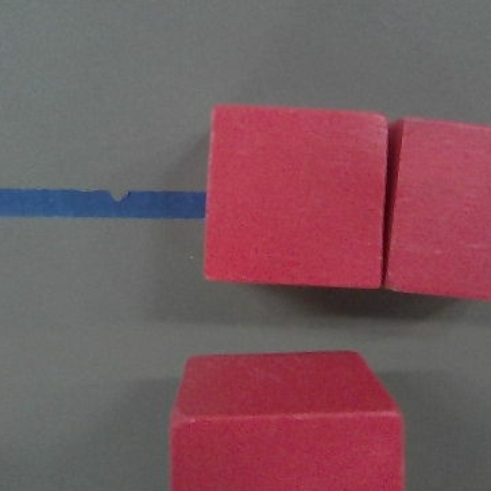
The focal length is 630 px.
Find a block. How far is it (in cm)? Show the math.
Location: (479, 194)
Endpoints: (467, 296), (485, 127)
Span in pixels = sqrt((485 - 467)^2 + (296 - 127)^2) = 170 px
Real span: about 5.0 cm
Distance = focal length * real span / span in pixels = 630 * 5.0 / 170 = 18.5 cm
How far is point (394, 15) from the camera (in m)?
0.230
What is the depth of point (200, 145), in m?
0.227
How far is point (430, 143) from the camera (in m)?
0.183
